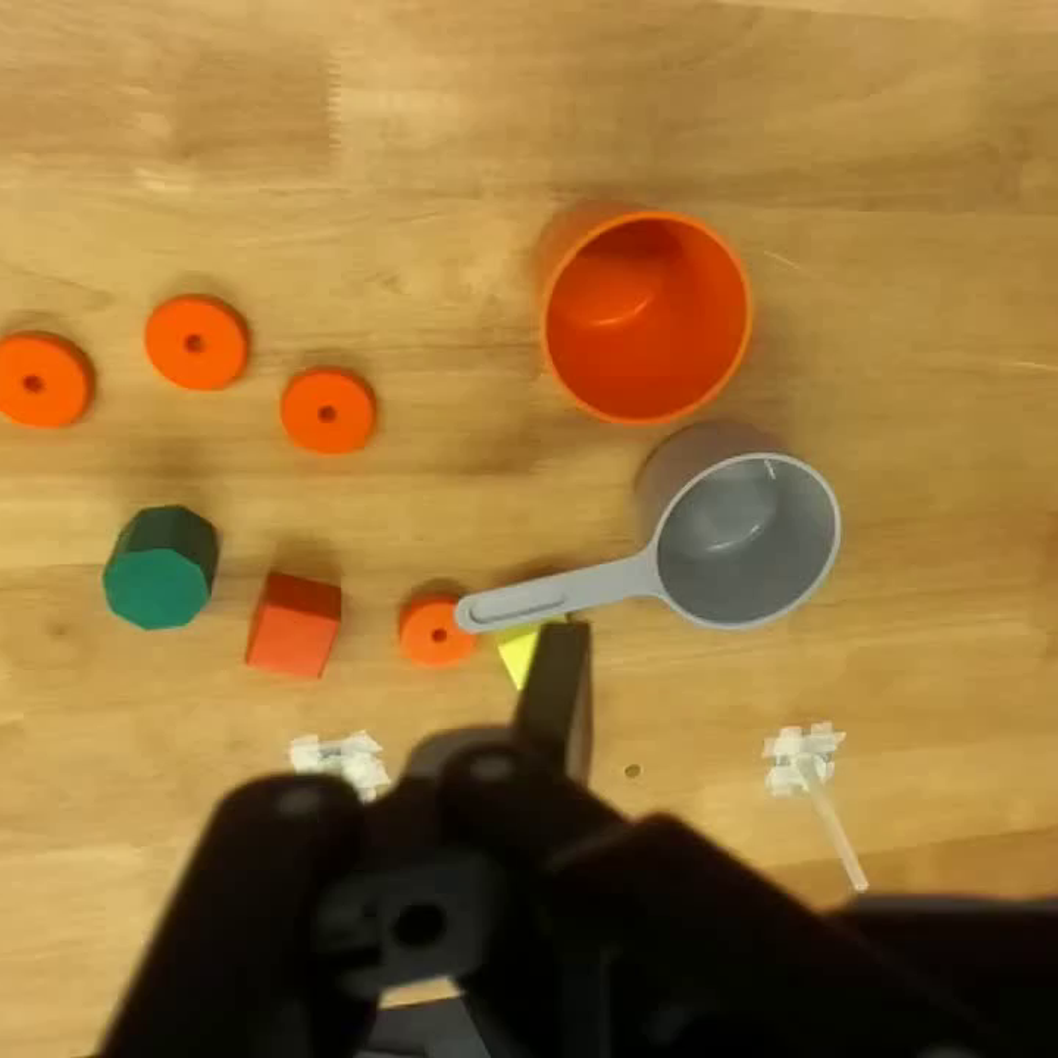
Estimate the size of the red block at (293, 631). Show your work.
True size: about 4.1 cm
Endpoints: (284, 672), (305, 579)
Apparent size = sqrt((305 - 284)^2 + (672 - 579)^2) = 95 px
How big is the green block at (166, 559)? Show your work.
True size: about 5.0 cm
Endpoints: (138, 624), (189, 511)
Apparent size = sqrt((189 - 138)^2 + (624 - 511)^2) = 124 px
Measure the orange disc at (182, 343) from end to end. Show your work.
True size: about 3.7 cm
Endpoints: (144, 343), (247, 343)
Apparent size = 247 - 144 = 103 px
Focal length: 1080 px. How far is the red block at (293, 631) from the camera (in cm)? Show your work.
Depth = focal length * true size / apparent size = 1080 * 4.1 / 95 = 46.6 cm
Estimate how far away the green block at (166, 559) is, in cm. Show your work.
Depth = focal length * true size / apparent size = 1080 * 5.0 / 124 = 43.5 cm
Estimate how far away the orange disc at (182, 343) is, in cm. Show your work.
Depth = focal length * true size / apparent size = 1080 * 3.7 / 103 = 38.8 cm
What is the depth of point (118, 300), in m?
0.410
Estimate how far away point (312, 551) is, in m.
0.477
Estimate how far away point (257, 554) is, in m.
0.471
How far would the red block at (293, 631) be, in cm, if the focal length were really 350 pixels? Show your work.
Depth = focal length * true size / apparent size = 350 * 4.1 / 95 = 15.1 cm
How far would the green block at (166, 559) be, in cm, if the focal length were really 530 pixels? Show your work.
Depth = focal length * true size / apparent size = 530 * 5.0 / 124 = 21.4 cm
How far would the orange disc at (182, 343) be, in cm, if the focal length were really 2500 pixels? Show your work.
Depth = focal length * true size / apparent size = 2500 * 3.7 / 103 = 89.8 cm
